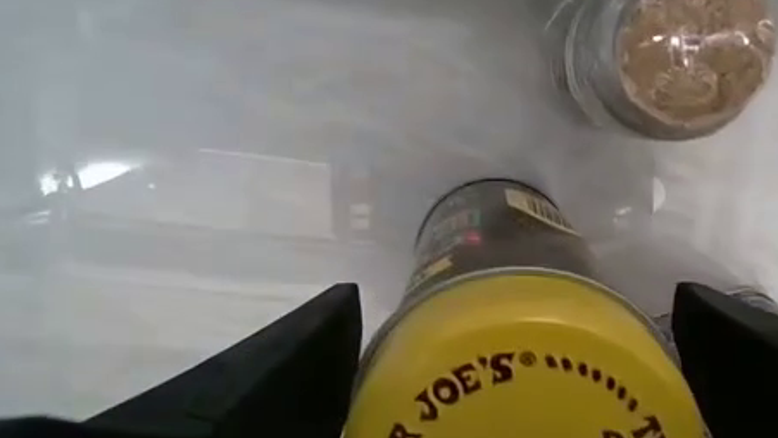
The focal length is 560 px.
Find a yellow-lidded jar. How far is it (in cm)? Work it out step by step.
Position in the image: (516, 404)
Opposite edges: (368, 348), (668, 348)
Apparent span = 668 - 368 = 300 px
True span ~ 4.1 cm
Distance = focal length * true span / apparent span = 560 * 4.1 / 300 = 7.7 cm
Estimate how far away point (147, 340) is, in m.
0.189
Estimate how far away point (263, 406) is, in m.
0.066
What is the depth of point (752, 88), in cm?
11.3
